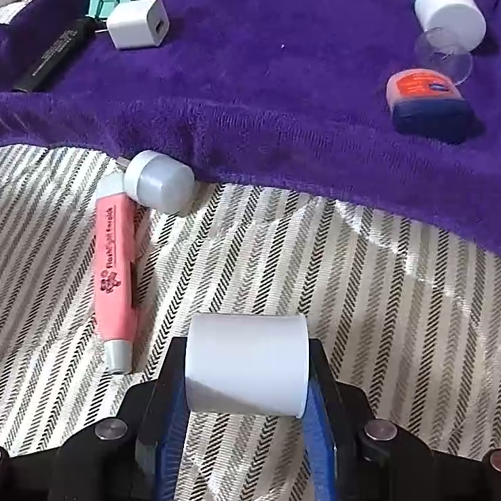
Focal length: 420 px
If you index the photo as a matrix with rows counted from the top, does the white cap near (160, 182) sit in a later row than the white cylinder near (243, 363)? no
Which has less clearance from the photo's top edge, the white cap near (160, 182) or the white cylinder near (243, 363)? the white cap
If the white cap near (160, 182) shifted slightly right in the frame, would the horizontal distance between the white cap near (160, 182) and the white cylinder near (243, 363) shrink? yes
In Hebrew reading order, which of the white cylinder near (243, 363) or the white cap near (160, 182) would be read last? the white cap
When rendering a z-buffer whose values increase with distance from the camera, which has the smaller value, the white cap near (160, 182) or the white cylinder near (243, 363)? the white cylinder
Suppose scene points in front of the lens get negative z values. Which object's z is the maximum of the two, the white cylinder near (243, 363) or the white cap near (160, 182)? the white cylinder
